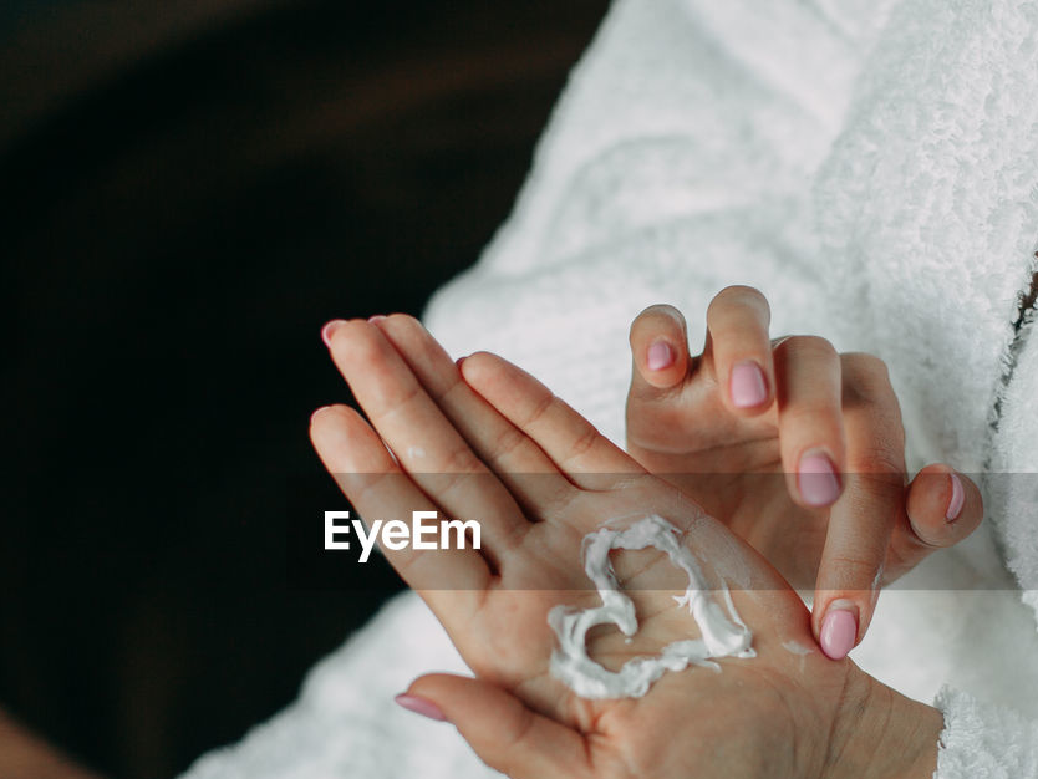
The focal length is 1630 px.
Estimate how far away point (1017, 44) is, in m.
0.443
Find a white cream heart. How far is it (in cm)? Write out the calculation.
Pixel: (625, 617)
Edge pixels: (553, 651), (726, 586)
Apparent size = √((726 − 553)² + (651 − 586)²) = 185 px
Real size ≈ 4.8 cm
Depth = focal length × real size / apparent size = 1630 × 4.8 / 185 = 42.3 cm
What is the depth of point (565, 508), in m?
0.446
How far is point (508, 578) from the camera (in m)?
0.424
